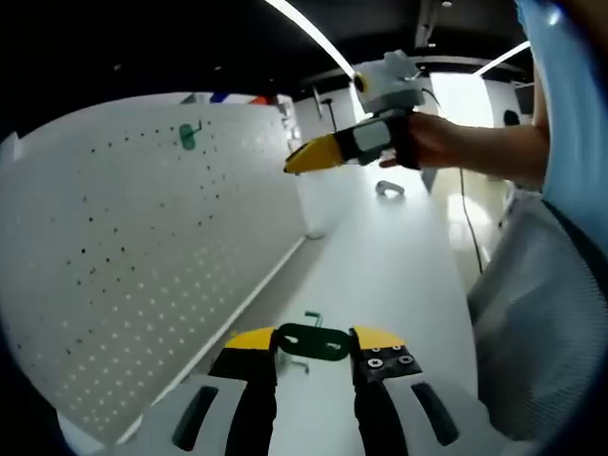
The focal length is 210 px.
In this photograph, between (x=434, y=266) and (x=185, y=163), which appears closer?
(x=185, y=163)

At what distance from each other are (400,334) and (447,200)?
3.20 meters

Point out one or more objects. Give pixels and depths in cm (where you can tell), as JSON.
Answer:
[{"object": "green hook assembly", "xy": [312, 341], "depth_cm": 10.4}, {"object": "white pegboard", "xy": [122, 256]}, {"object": "white table", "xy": [385, 266], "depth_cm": 37.7}]

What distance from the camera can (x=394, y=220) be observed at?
1.812 feet

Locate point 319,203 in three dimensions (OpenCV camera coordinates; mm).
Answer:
(64, -107, 884)

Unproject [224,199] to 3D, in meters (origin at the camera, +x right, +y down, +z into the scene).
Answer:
(-0.136, -0.049, 0.336)

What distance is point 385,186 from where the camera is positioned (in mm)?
784

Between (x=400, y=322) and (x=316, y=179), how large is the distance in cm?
131.7

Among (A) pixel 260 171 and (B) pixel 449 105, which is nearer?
(A) pixel 260 171

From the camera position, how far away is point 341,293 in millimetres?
342

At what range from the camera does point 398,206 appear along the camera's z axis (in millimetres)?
647

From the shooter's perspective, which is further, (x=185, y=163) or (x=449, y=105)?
(x=449, y=105)

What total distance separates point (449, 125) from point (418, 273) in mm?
258

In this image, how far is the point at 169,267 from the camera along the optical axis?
0.24 m

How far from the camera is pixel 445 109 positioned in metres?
3.53

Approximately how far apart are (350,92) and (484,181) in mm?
3795

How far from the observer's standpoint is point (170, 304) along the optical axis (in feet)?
0.76

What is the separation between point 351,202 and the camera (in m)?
0.80
